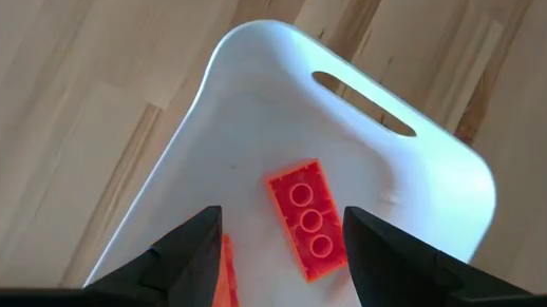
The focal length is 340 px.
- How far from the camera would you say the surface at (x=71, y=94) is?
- Maybe 19 cm.
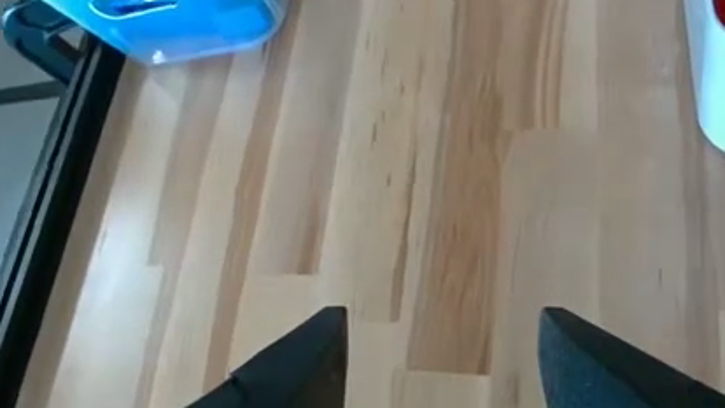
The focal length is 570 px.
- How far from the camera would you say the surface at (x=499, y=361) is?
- Maybe 23 cm.
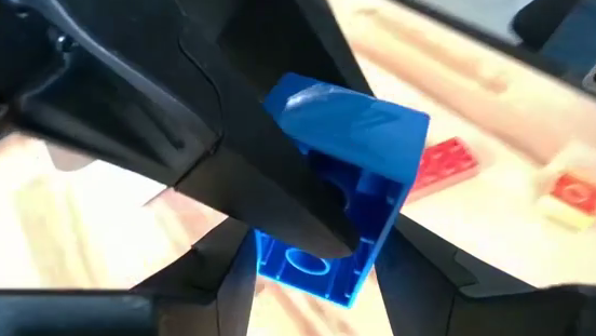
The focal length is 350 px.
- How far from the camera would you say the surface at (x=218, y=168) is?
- Maybe 7 cm.
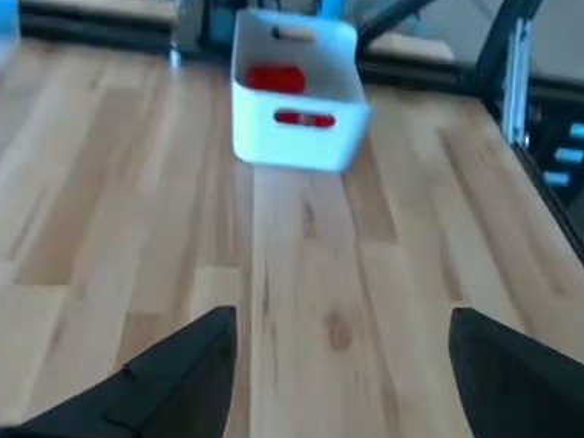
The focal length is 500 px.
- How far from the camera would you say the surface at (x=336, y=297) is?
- Maybe 38 cm.
